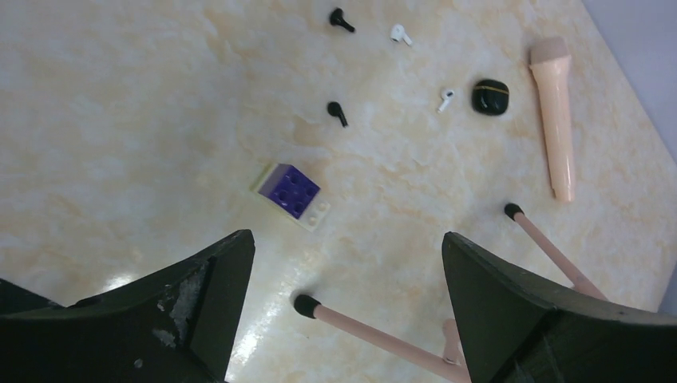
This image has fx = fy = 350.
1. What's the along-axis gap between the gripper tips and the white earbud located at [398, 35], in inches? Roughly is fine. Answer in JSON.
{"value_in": 12}
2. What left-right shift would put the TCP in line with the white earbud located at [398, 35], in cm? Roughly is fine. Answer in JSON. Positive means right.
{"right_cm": 6}
